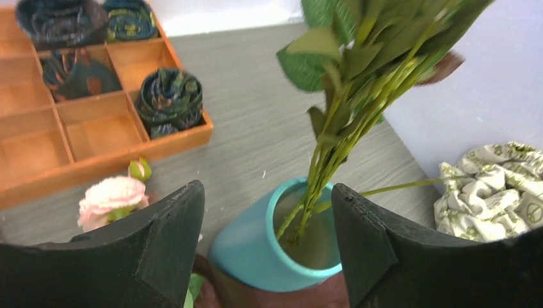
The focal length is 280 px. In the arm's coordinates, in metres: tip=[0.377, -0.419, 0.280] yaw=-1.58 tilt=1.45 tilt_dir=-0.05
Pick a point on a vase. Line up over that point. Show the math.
Vase: at (274, 269)
Spot straight below the gripper: (210, 259)
Error right in the image ≈ 0.025 m
Error up in the image ≈ -0.030 m
Image right, in the arm's axes = (cos(yaw), sin(yaw)) = (cos(-1.58), sin(-1.58)) = (-0.009, -1.000)
Image up, in the arm's axes = (-sin(yaw), cos(yaw)) = (1.000, -0.009)
Move = error right × image right + error up × image up = 0.025 × (-0.009, -1.000) + (-0.030) × (1.000, -0.009) = (-0.030, -0.025) m
New position = tip + move = (0.377, -0.419) + (-0.030, -0.025) = (0.347, -0.444) m
Length of the move = √((-0.030)² + (-0.025)²) = 0.039 m
Lined up already (within 0.02 m)? 0.039 ≥ 0.02, so no
